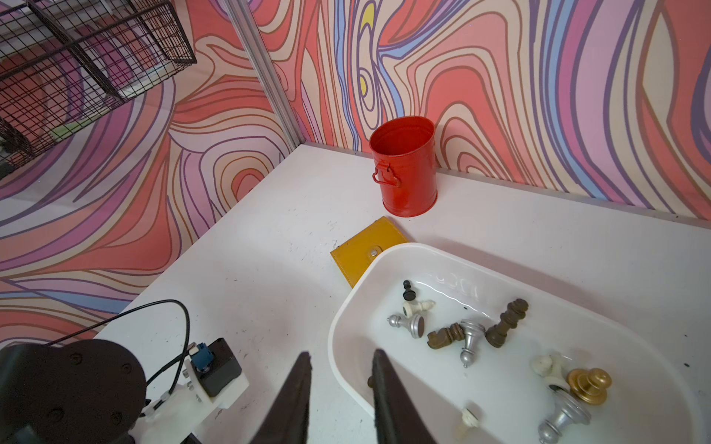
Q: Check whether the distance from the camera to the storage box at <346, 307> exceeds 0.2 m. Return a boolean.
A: True
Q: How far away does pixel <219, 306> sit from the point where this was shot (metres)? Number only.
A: 0.415
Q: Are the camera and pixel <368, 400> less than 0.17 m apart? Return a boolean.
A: False
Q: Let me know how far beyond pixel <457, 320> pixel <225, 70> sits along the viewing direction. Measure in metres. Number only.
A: 0.274
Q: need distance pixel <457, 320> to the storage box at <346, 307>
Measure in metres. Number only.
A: 0.132
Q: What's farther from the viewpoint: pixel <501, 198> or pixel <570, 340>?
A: pixel <501, 198>
